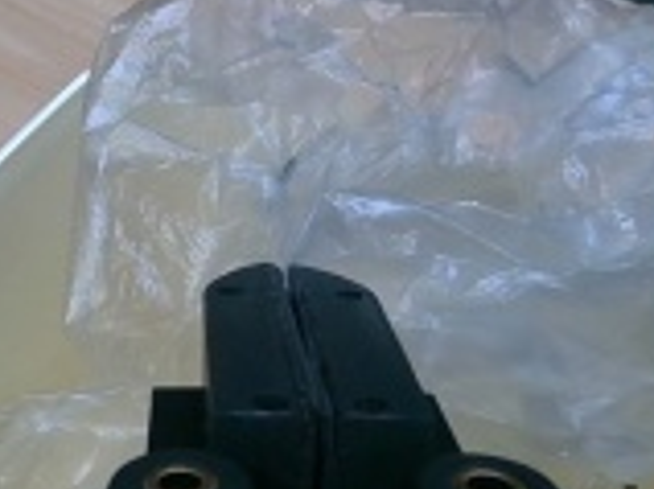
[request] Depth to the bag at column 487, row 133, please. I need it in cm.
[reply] I'd say 16.5 cm.
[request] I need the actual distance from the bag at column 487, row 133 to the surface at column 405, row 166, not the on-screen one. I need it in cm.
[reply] Roughly 1.7 cm in a straight line.
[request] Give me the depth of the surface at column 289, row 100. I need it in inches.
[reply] The surface at column 289, row 100 sits about 6.4 in away.
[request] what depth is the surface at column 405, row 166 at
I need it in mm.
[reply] I'd say 159 mm.
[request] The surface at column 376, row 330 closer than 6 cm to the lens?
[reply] No.
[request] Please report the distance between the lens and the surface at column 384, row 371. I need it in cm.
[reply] That's 8.7 cm.
